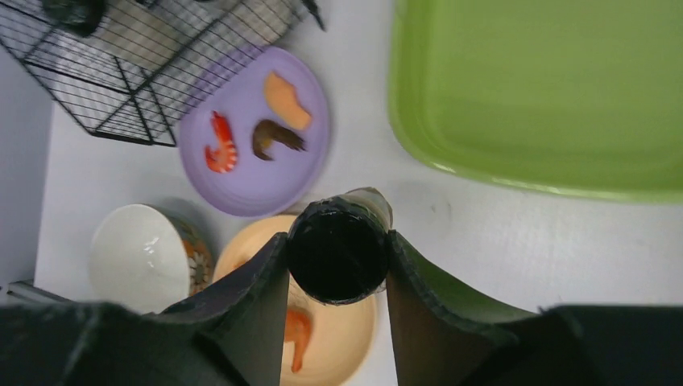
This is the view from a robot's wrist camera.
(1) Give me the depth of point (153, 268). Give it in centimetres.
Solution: 45.5 centimetres
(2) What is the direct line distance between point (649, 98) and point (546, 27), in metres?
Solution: 0.107 metres
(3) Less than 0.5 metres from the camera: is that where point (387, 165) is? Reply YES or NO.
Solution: YES
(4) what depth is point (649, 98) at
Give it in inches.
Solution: 11.7 inches
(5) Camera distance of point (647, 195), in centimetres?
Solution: 23.3 centimetres
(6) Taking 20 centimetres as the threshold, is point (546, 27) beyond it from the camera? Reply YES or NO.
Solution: YES
